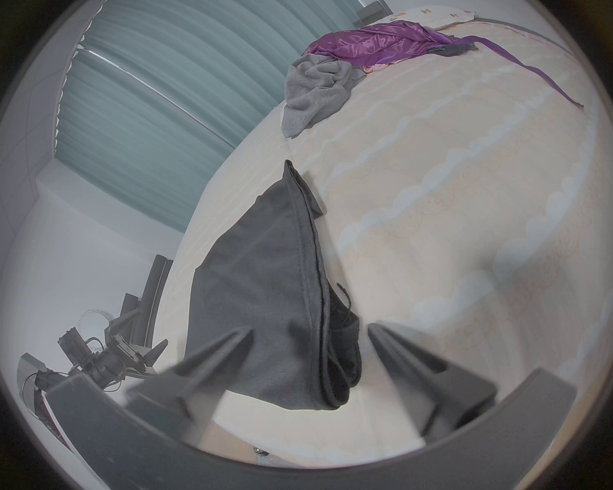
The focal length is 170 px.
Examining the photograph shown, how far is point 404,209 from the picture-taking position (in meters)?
0.109

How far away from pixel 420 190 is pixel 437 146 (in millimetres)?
51

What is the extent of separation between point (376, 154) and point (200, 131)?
1.779 m

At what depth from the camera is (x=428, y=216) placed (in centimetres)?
9.5

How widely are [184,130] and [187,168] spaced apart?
0.422 m

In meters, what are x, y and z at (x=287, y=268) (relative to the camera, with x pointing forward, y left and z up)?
(0.157, 0.018, -0.022)

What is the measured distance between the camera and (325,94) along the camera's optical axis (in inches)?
9.05

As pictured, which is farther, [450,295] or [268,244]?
[268,244]

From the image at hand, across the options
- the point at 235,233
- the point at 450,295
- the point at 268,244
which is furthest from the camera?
the point at 235,233

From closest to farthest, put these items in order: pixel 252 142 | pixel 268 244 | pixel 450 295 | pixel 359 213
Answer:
pixel 450 295 → pixel 359 213 → pixel 268 244 → pixel 252 142

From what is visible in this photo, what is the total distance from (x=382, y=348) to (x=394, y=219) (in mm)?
86

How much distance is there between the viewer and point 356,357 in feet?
0.294

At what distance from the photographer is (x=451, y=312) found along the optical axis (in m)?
0.066

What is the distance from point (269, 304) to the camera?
0.506 ft

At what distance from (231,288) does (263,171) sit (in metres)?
0.257

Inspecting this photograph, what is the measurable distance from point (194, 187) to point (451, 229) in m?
2.207

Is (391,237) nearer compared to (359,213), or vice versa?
(391,237)

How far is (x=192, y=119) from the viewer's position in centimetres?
108.6

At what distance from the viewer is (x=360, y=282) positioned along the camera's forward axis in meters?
0.110

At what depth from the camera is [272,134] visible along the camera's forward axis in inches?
18.56

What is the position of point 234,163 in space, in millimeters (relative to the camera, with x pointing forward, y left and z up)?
(725, 352, 402)

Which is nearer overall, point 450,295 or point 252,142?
point 450,295

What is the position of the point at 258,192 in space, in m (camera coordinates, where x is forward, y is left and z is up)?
(0.303, 0.092, 0.101)
